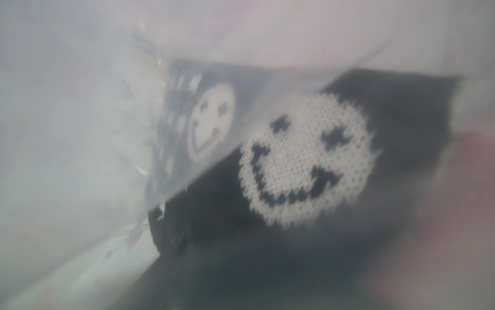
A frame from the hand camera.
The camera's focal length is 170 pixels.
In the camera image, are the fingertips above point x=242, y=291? Yes.
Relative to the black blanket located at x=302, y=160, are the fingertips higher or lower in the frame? Lower.
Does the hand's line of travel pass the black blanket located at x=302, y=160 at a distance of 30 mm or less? No.
